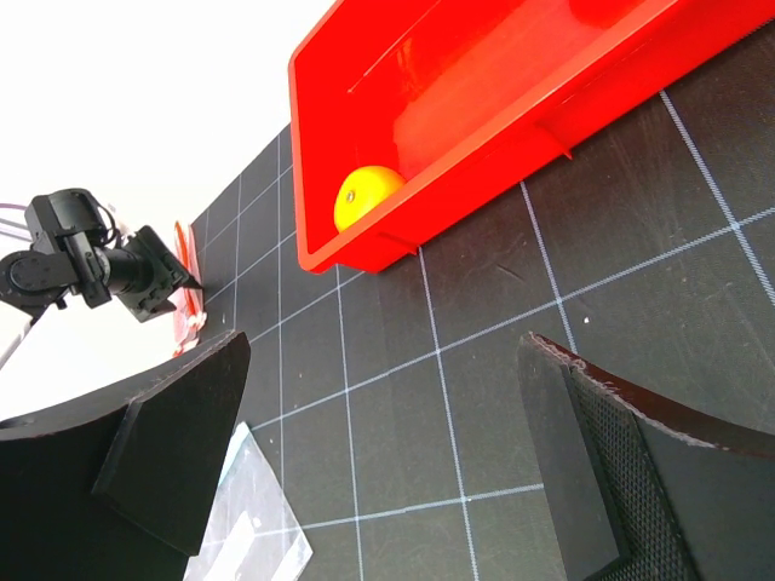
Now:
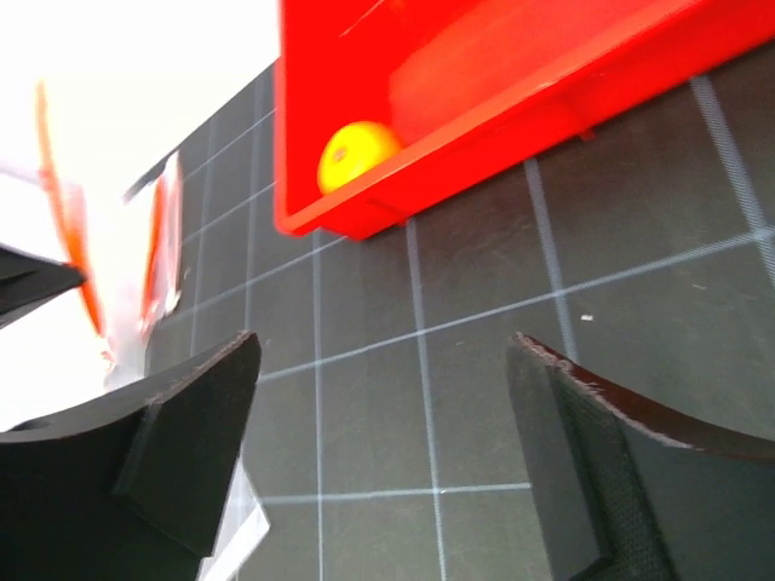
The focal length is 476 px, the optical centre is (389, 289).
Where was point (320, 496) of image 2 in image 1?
[357, 518]
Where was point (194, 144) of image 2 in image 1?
[225, 201]
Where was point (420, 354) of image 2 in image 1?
[440, 371]
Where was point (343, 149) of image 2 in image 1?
[354, 191]
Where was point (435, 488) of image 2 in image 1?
[462, 497]
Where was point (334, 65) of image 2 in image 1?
[343, 119]
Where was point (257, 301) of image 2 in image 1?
[288, 339]
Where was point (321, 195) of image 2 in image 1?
[337, 233]
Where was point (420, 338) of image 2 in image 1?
[439, 356]
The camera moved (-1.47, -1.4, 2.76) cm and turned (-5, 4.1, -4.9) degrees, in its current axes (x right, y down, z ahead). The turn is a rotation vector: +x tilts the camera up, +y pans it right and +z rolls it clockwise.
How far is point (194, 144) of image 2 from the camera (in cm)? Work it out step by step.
In image 1: (225, 201)
Lens distortion: small
Without the rotation = (225, 201) rotated by (5, -4.1, 4.9) degrees = (192, 138)
Disparity in y = 138 - 144 = -6 px, too small to triangulate
Estimated depth ≈ 68.7 cm
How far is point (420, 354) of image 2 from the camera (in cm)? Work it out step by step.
In image 1: (440, 371)
Lens distortion: small
Without the rotation = (440, 371) rotated by (5, -4.1, 4.9) degrees = (400, 331)
Disparity in y = 331 - 354 = -23 px
Pixels from centre = 331 - 289 = 42 px
Depth = (focal length · move down - pixels from centre · move ahead) / disparity = (476 · (-1.4) - 42 · 2.76) / (-23) = (-666.4 - 115.92) / (-23) = -782.32 / (-23) = 34.0 cm
